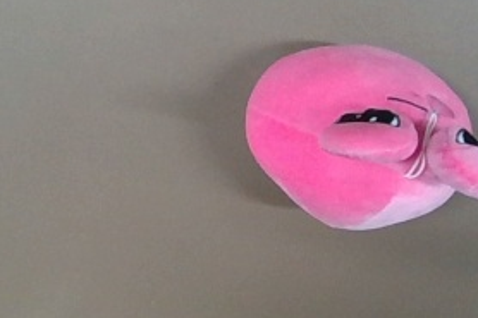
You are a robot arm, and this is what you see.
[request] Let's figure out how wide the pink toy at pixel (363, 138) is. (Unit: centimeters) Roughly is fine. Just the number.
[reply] 17
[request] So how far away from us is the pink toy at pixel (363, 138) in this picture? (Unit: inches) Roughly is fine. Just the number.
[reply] 17
